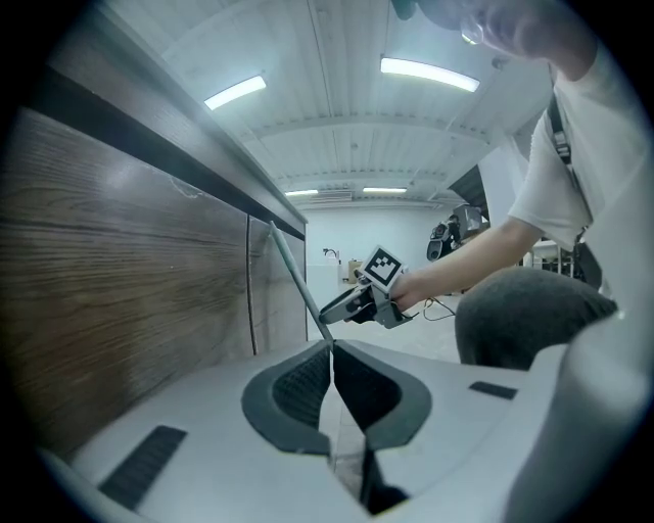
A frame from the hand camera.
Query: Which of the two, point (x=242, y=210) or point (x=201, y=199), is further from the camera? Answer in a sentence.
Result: It would be point (x=242, y=210).
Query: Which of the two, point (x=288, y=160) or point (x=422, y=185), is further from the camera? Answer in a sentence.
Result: It would be point (x=422, y=185).
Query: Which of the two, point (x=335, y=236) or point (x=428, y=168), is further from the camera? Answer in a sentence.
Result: It would be point (x=335, y=236).
